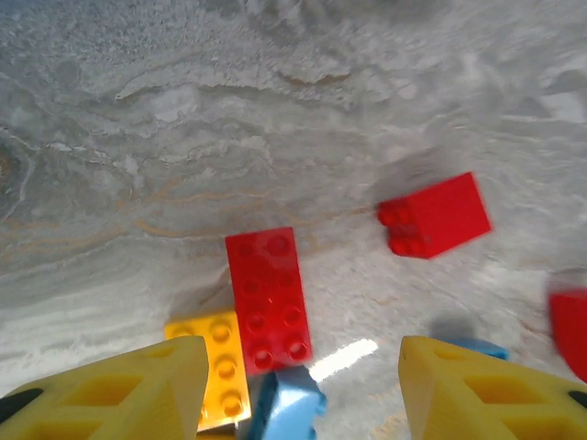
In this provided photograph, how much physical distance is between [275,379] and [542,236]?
7.08 inches

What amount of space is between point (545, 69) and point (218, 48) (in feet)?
0.653

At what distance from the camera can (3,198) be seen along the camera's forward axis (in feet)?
0.526

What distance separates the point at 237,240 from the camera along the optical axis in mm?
162

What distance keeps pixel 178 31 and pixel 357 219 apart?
0.132 meters

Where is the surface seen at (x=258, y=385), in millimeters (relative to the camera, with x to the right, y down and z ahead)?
(-20, 83, 180)

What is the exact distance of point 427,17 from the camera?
207mm

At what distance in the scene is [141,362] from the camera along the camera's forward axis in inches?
2.91

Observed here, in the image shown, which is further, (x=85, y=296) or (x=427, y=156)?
(x=427, y=156)

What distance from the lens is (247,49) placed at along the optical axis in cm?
18.5

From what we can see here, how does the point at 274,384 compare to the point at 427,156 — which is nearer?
the point at 274,384

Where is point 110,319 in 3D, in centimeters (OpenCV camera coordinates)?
(-8.8, 4.6, 16.7)

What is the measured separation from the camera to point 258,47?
7.34 inches

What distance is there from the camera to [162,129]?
17.5 centimetres

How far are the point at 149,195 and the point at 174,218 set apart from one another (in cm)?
1.6

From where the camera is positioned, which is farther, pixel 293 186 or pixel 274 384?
pixel 293 186

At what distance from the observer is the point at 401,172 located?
0.656ft
